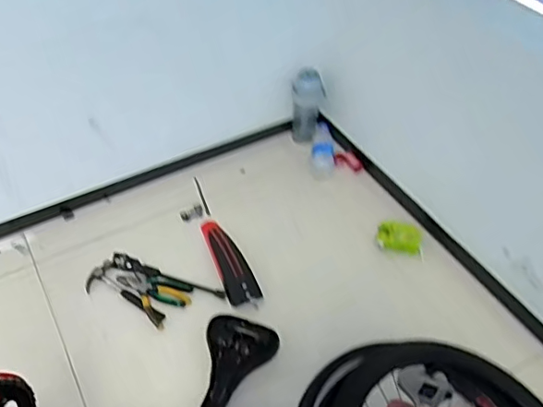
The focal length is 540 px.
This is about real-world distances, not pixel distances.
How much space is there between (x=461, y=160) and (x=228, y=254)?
1.901 feet

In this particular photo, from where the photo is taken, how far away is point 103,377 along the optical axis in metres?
1.129

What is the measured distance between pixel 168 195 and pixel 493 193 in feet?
2.709

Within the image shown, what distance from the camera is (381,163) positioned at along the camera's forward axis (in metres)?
1.478

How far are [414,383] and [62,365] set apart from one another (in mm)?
874

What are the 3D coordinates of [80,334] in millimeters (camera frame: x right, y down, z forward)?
(-436, 300, 1190)

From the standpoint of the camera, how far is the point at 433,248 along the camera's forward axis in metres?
1.382

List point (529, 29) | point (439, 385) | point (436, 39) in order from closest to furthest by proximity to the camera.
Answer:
point (439, 385), point (529, 29), point (436, 39)

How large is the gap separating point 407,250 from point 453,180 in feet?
0.691

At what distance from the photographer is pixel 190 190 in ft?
4.911

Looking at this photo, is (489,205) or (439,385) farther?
(489,205)

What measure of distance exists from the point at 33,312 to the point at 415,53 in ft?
3.447

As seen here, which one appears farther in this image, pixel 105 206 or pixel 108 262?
pixel 105 206

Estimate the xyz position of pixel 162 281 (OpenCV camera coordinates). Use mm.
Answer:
(-263, 191, 1278)

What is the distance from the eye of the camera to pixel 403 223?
1.409m

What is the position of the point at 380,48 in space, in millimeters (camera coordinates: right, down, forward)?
(255, -363, 1292)

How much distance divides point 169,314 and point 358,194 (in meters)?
0.622

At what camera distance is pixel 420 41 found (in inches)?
46.94

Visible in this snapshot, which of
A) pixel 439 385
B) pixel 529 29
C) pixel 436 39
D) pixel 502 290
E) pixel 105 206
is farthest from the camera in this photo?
pixel 105 206

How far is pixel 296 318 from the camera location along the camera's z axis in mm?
1196

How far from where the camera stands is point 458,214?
4.343 ft

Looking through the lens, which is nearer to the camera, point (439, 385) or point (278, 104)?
point (439, 385)

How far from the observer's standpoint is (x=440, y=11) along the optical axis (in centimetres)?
111.9
